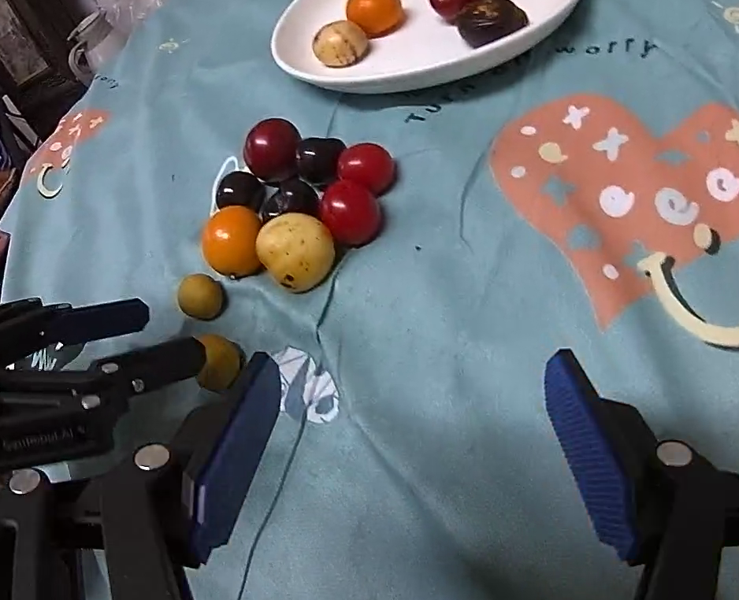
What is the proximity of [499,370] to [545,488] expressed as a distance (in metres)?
0.053

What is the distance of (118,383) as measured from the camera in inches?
6.54

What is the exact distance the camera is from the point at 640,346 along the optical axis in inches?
6.60

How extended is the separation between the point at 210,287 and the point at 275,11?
34.4cm

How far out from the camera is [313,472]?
0.664 feet

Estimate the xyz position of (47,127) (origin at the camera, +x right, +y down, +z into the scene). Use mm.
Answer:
(-1354, -649, 1586)

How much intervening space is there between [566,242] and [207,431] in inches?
6.64

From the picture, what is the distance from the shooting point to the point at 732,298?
15.8cm

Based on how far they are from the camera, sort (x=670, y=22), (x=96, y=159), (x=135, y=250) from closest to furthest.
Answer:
(x=670, y=22)
(x=135, y=250)
(x=96, y=159)

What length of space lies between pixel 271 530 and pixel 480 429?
101 millimetres

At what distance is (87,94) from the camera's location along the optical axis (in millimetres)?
547

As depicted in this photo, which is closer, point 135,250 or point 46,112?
point 135,250

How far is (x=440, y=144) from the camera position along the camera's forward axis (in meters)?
0.256

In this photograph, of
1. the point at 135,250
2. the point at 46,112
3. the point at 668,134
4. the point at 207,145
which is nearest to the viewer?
the point at 668,134

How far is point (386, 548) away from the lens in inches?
6.83

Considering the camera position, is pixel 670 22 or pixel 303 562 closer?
pixel 303 562

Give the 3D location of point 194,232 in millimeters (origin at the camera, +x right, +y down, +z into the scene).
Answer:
(-119, -43, 311)

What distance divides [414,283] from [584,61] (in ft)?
0.594

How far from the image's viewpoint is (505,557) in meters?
0.154

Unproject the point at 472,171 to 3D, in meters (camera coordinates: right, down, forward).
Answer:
(0.053, -0.066, 0.238)

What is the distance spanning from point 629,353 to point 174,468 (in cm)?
16.2

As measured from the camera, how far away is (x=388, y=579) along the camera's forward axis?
0.547 feet

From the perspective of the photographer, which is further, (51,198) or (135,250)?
(51,198)
